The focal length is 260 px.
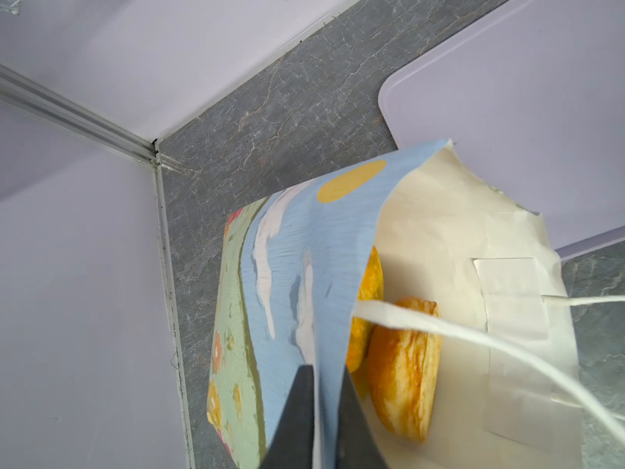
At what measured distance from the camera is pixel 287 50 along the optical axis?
0.44 m

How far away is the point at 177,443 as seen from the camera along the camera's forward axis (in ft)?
1.47

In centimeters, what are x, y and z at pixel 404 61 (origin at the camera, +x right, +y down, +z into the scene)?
(12.5, -22.1, 35.5)

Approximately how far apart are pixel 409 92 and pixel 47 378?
57.9cm

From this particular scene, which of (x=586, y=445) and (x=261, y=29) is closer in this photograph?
(x=586, y=445)

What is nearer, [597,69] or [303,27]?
[597,69]

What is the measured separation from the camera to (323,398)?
77 millimetres

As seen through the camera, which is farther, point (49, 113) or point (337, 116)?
point (49, 113)

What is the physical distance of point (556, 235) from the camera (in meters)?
0.26

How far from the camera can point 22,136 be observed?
1.318 feet

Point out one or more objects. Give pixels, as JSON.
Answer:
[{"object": "paper bag", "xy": [293, 251]}, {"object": "fake bread", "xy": [404, 366]}]

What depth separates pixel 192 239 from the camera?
18.25 inches

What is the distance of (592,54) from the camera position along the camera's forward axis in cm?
26.4

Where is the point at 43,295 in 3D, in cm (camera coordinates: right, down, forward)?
(-36.8, 7.8, 36.7)

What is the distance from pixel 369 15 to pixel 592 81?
0.942 feet

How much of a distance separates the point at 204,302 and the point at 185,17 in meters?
0.41

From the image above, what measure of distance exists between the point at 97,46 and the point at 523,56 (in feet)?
1.89

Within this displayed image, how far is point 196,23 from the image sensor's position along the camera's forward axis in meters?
0.40
